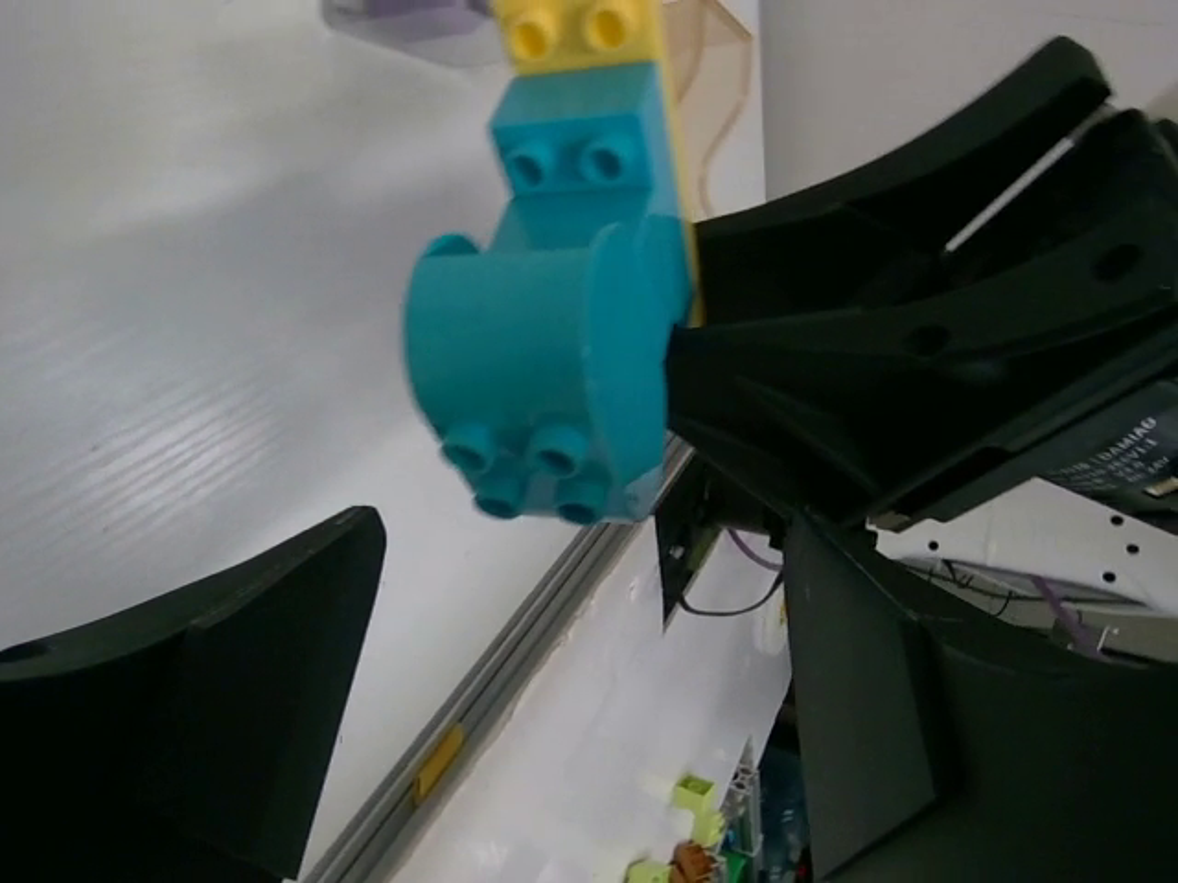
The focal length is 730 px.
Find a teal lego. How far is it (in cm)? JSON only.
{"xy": [538, 335], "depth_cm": 11.0}
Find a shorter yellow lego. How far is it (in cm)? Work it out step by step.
Position in the image: (549, 35)
Opposite edges: (503, 37), (661, 37)
Size in pixels = 661 - 503 = 158 px
Real size ≈ 3.1 cm
Depth = focal length × real size / size in pixels = 730 × 3.1 / 158 = 14.3 cm
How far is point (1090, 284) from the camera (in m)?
0.127
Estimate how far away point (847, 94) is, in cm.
66.5
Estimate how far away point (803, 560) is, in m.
0.130
